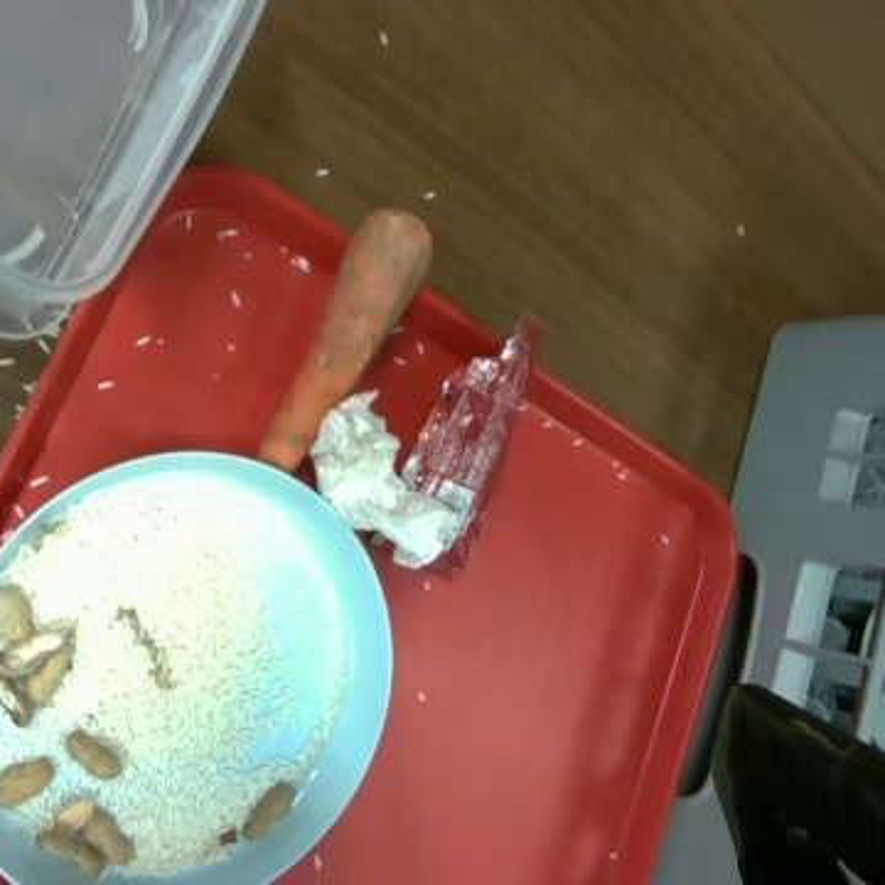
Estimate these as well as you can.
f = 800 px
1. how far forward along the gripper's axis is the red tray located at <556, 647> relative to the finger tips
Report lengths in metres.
approximately 0.268m
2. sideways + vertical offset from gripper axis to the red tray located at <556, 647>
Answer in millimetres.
119mm to the right, then 216mm down
